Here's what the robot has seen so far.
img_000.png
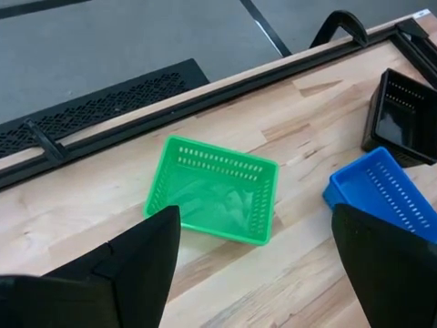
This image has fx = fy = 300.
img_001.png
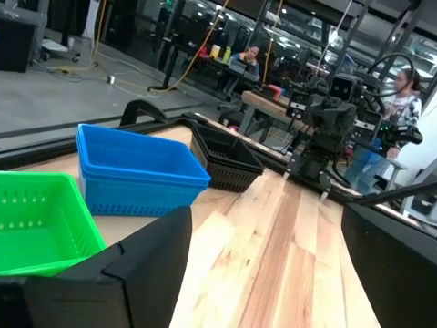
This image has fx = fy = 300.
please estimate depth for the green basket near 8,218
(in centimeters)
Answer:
27.9
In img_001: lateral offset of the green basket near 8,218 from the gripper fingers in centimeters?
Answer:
23.2 to the left
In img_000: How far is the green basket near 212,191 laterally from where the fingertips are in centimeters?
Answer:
3.6 to the left
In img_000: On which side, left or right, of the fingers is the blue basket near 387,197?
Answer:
right
